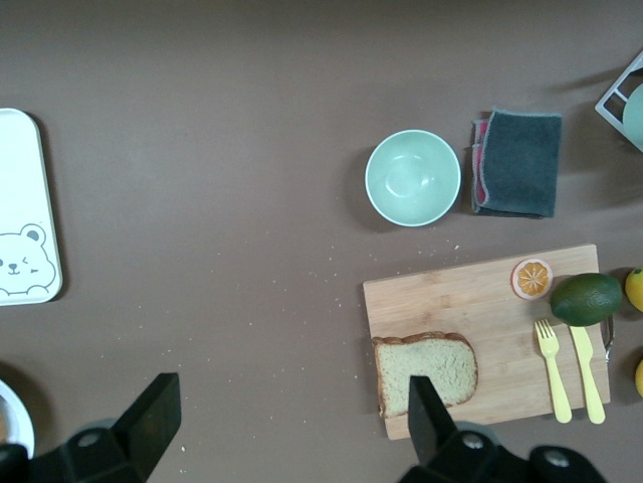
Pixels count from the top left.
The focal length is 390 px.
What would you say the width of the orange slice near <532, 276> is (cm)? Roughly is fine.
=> 6 centimeters
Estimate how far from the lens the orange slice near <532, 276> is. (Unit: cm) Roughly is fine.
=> 54 centimeters
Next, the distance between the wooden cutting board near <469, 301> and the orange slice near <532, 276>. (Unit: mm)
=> 93 millimeters
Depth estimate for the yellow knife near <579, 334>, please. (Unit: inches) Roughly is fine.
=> 22 inches
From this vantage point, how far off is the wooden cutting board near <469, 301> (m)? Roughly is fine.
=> 0.55 meters
